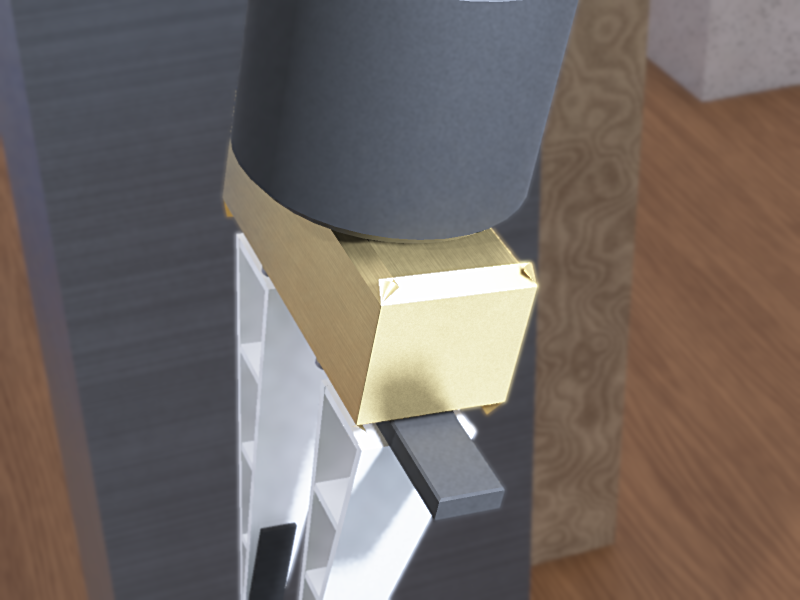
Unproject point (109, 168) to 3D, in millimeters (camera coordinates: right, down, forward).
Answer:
(-150, -68, 783)

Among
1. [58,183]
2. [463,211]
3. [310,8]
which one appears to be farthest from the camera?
[58,183]

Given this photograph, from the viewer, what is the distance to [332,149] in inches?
11.19

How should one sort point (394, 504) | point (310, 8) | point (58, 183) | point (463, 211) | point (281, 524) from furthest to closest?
point (58, 183)
point (281, 524)
point (394, 504)
point (463, 211)
point (310, 8)

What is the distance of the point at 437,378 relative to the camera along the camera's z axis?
0.305 m

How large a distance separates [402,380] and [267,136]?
55 mm

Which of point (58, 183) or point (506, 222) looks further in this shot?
point (506, 222)

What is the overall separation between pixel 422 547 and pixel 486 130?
0.736 metres

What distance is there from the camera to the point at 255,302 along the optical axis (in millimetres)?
376

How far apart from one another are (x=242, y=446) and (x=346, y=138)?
0.134 meters

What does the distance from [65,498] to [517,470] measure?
87.2 cm

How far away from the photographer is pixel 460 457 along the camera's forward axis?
306 millimetres

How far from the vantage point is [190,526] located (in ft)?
3.020

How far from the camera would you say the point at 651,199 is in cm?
227.0

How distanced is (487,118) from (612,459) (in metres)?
1.311

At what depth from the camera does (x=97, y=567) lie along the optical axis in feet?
3.537

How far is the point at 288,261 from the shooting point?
32.7 cm

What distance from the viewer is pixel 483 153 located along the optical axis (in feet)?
0.944

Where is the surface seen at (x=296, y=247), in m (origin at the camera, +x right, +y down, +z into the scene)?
(-0.022, -0.011, 0.322)

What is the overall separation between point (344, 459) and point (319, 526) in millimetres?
21

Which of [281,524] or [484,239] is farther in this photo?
[281,524]

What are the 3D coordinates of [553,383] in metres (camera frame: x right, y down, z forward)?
(0.150, 0.081, 1.483)

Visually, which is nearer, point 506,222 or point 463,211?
point 463,211
